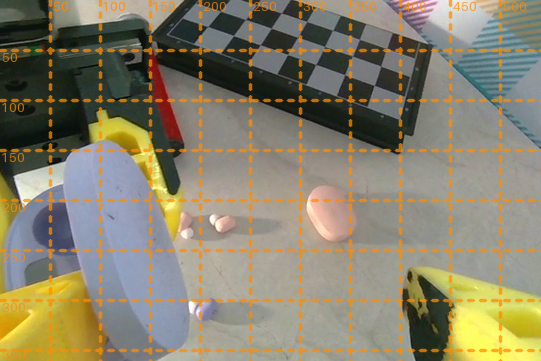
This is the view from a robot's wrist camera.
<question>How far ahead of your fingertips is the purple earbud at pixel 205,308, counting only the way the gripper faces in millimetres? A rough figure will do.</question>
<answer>About 168 millimeters</answer>
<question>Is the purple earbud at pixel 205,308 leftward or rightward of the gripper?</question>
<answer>Left</answer>
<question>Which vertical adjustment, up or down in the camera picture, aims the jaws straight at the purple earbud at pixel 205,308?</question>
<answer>Down</answer>
